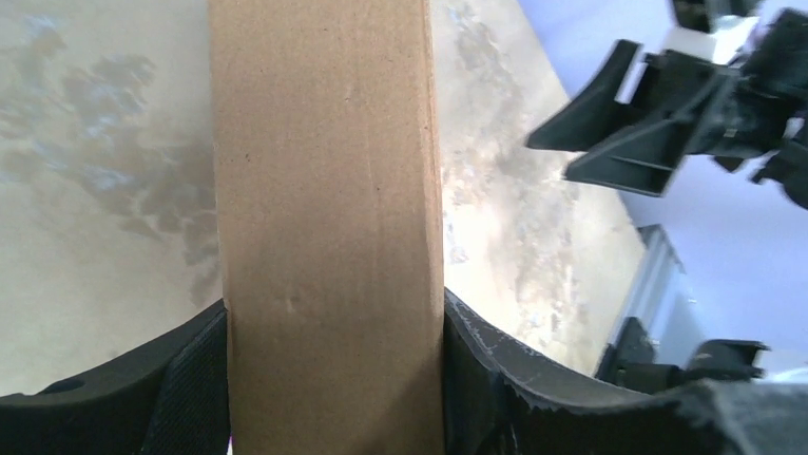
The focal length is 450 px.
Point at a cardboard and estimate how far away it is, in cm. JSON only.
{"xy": [328, 139], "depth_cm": 11.2}
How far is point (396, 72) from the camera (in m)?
0.11
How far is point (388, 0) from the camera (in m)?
0.11
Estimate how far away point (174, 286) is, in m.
0.29
